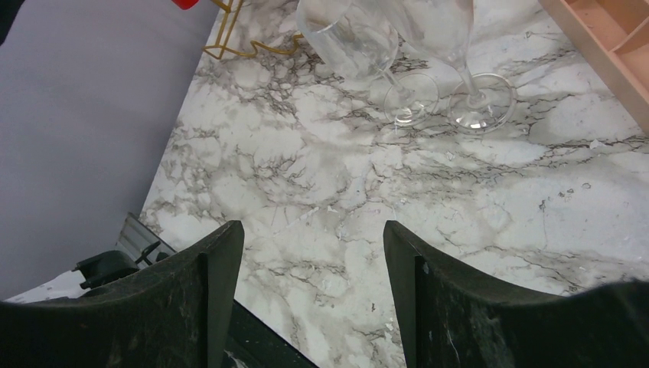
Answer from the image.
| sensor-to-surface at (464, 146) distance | 34.8 cm |
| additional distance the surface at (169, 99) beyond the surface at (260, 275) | 28.2 cm |
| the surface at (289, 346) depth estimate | 41.4 cm |
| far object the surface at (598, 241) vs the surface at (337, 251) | the surface at (337, 251) |
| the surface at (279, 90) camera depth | 54.7 cm |
